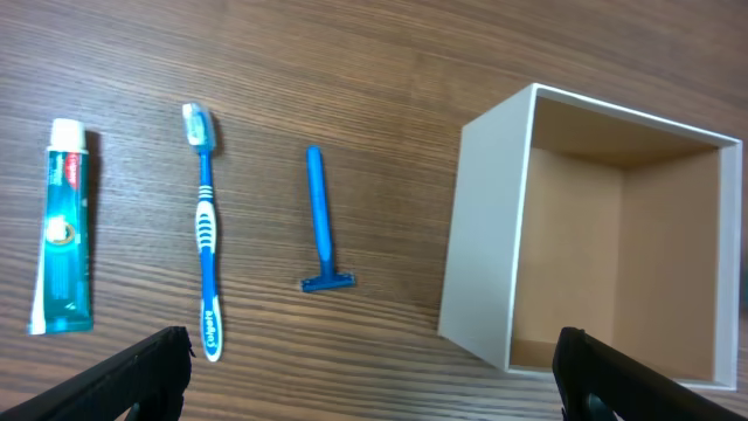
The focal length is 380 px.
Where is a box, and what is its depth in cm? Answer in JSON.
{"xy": [596, 232], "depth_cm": 37.0}
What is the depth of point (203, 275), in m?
0.275
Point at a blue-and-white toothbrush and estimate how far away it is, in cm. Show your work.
Pixel: (195, 115)
Opposite edges: (197, 103), (218, 357)
Size in pixels = √((218 − 197)² + (357 − 103)²) = 255 px
Actual size ≈ 18.6 cm
Depth = focal length × actual size / size in pixels = 380 × 18.6 / 255 = 27.7 cm
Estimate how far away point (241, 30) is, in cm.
30.6
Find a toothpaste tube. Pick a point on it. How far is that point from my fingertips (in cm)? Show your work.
Where the fingertips would meet: pixel (370, 345), depth ≈ 9.5 cm
Toothpaste tube: pixel (61, 308), depth ≈ 25.3 cm
Ahead = object depth − fingertip depth = 25.3 − 9.5 = 15.8 cm
Right of the fingertips ≈ -21.0 cm
Down from the fingertips ≈ 3.1 cm
Total distance = √(ahead² + right² + down²) = √(15.8² + (-21.0)² + 3.1²) = 26.5 cm
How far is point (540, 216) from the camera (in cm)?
35.6
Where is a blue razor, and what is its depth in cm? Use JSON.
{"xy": [331, 280], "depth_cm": 29.7}
